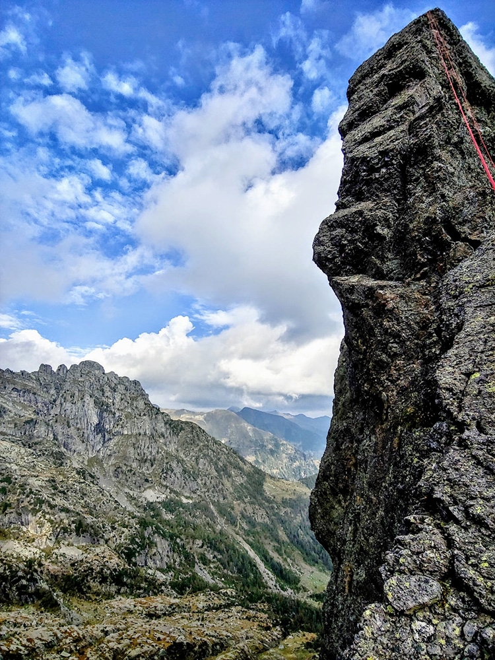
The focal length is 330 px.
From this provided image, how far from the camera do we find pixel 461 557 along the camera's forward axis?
328 inches

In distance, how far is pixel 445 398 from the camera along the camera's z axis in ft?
37.5

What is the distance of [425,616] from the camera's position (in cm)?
788

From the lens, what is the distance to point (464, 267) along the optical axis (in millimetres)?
14320

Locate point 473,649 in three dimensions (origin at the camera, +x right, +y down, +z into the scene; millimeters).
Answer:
(4640, 6564, 6848)

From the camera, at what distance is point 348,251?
21438 mm

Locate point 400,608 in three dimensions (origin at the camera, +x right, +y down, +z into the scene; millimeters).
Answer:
(3736, 6818, 8156)

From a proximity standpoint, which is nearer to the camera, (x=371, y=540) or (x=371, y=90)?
(x=371, y=540)

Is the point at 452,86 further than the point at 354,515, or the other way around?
the point at 452,86

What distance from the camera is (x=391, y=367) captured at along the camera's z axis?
1597cm

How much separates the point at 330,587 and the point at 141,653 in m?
79.6

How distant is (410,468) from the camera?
11758 mm

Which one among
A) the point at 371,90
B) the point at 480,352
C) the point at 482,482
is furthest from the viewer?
the point at 371,90

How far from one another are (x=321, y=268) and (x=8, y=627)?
10075 cm

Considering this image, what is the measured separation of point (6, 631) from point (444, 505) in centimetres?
9957

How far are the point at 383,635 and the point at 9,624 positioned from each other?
343 ft

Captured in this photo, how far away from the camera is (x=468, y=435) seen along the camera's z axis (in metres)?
10.2

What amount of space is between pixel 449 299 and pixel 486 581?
10.1 m

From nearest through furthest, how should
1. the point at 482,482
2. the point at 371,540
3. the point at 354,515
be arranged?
the point at 482,482, the point at 371,540, the point at 354,515

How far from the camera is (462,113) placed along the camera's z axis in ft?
69.1

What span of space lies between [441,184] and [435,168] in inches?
42.9

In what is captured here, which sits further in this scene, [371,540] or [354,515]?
[354,515]

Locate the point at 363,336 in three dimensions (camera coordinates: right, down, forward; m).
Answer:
(6.52, 0.39, 18.67)
